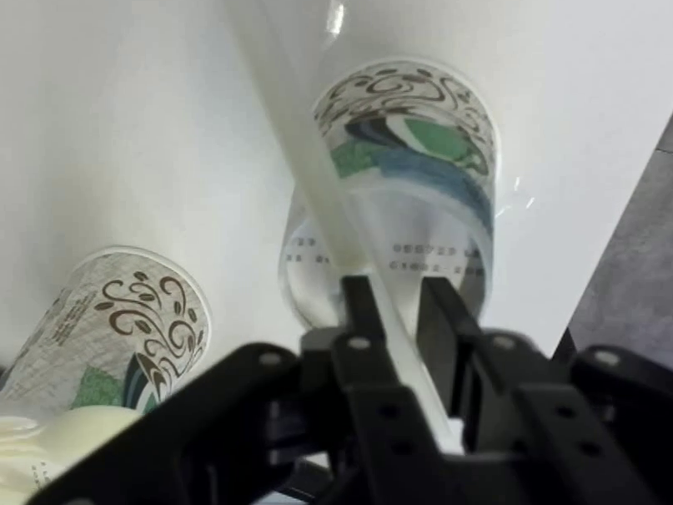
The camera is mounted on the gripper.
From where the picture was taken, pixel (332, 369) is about 12 cm away.
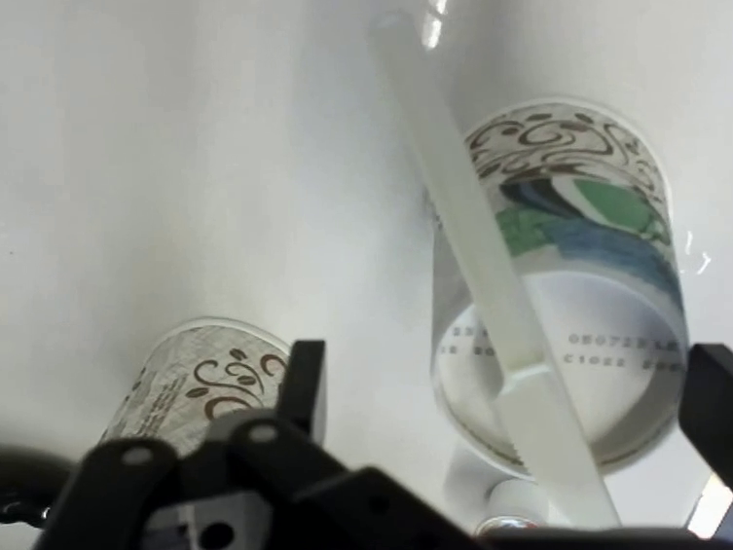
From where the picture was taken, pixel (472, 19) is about 25 cm away.
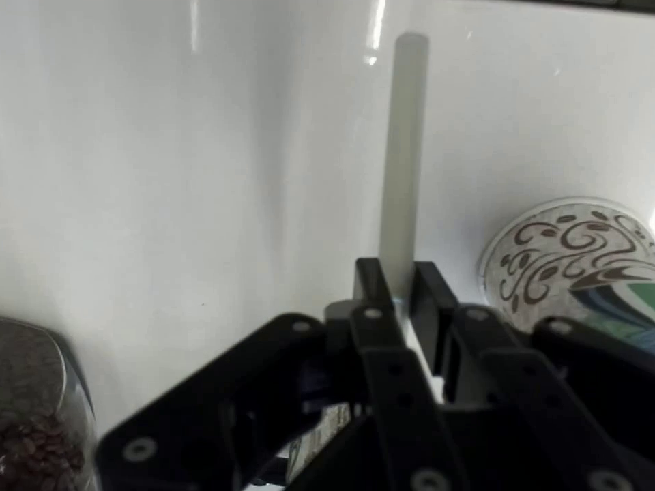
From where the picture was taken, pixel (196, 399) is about 9 cm away.
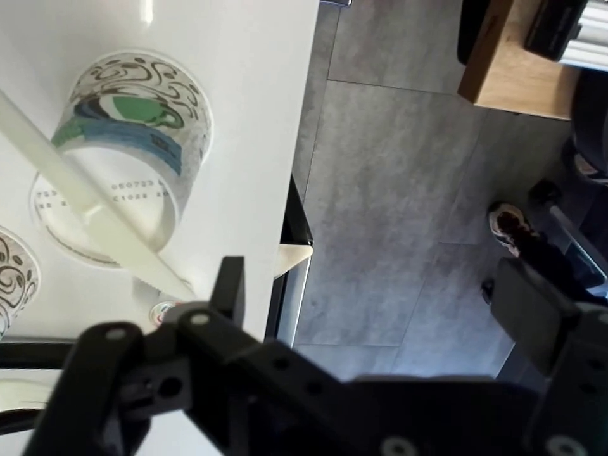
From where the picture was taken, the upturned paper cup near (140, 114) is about 21 cm away.
